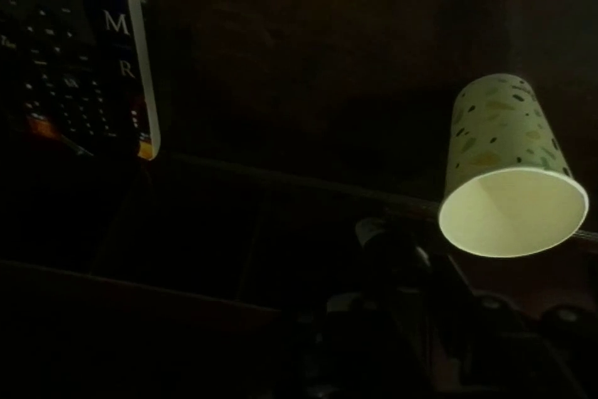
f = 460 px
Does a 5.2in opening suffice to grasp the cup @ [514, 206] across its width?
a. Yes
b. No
a.
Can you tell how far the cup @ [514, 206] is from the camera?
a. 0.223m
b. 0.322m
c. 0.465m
b.
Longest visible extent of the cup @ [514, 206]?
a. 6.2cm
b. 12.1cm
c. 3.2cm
b.
